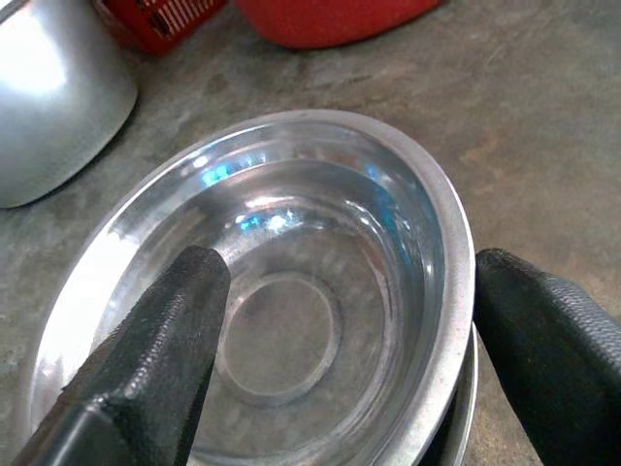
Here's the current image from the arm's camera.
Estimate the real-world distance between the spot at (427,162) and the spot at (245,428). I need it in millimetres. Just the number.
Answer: 107
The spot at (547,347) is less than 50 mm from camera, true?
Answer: No.
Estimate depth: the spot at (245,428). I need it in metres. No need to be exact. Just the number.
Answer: 0.14
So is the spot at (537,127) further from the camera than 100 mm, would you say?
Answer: Yes.
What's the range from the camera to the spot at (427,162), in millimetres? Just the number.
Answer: 115
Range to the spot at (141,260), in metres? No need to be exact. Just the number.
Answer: 0.16
